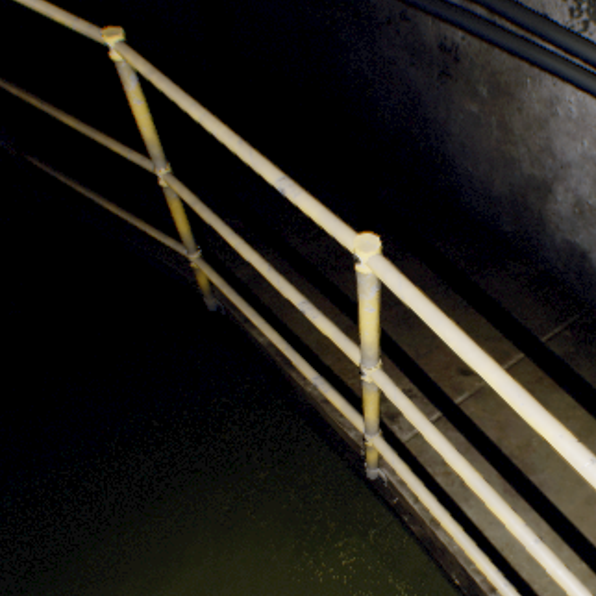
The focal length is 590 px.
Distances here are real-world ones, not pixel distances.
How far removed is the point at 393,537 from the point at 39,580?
1.87 metres

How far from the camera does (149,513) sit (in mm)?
3413

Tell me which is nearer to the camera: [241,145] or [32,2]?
[241,145]

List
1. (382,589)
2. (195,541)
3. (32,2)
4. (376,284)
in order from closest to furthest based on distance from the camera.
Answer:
(376,284)
(32,2)
(382,589)
(195,541)

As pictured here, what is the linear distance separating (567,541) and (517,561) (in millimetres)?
222

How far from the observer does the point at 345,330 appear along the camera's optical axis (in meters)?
2.86

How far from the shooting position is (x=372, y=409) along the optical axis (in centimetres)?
201

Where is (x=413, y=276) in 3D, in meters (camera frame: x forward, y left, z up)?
(3.04, -0.61, 0.10)

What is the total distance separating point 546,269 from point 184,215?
5.85 feet

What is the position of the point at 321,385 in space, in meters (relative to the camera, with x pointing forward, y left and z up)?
(2.35, -0.10, -0.36)

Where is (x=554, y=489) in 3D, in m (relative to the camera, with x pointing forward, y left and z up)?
(2.20, -1.05, -0.79)

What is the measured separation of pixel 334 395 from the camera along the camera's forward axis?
2313 millimetres

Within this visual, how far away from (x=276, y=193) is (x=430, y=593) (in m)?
2.34

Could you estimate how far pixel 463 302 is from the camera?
9.49 ft

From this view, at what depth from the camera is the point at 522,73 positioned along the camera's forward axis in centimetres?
253

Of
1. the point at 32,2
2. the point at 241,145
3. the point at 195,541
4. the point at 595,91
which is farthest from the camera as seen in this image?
the point at 195,541

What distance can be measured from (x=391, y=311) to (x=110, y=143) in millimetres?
1387

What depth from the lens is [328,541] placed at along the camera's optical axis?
3.16 meters

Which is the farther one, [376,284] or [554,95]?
[554,95]

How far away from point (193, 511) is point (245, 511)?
29 cm

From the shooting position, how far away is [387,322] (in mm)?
2864

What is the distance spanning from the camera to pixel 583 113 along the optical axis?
2.35m
